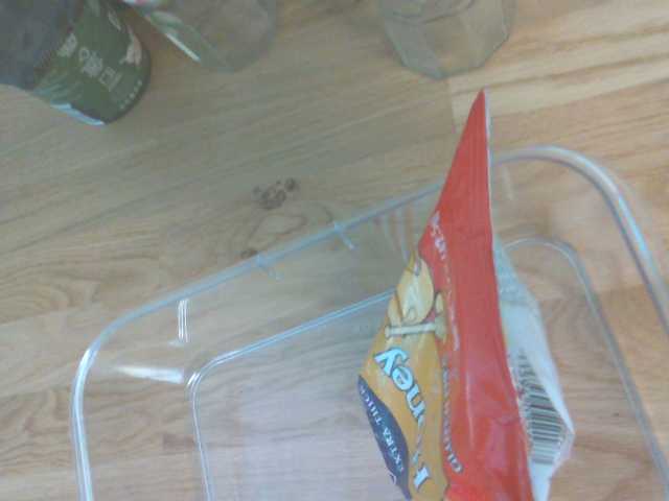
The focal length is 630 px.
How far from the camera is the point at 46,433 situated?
0.403 m

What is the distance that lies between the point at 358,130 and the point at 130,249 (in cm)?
16.8

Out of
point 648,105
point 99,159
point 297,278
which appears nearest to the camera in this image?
point 648,105

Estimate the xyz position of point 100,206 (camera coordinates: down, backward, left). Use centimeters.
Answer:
(-3.1, -43.3, 15.8)

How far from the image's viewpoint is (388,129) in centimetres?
36.7

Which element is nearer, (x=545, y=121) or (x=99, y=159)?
(x=545, y=121)

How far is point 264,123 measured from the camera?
0.400 meters

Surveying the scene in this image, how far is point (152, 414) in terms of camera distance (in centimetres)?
38.0

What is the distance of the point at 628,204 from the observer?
1.009 feet

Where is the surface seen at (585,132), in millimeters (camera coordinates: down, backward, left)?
(-61, -325, -128)

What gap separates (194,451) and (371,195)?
7.00 inches

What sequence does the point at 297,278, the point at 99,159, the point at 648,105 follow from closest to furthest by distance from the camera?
1. the point at 648,105
2. the point at 297,278
3. the point at 99,159

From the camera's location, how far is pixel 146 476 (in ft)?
1.216

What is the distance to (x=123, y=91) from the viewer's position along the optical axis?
42.7cm

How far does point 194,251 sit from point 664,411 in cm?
27.0

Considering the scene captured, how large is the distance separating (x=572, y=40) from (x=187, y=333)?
27.3 cm

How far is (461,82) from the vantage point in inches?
14.03

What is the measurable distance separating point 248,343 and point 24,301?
0.177m

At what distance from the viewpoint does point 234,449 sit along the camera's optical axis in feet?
1.165

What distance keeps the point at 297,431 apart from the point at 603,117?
0.229m

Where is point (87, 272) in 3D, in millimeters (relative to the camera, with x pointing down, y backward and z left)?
(14, -424, 164)

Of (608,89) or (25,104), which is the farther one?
(25,104)

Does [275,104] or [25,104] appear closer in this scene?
[275,104]
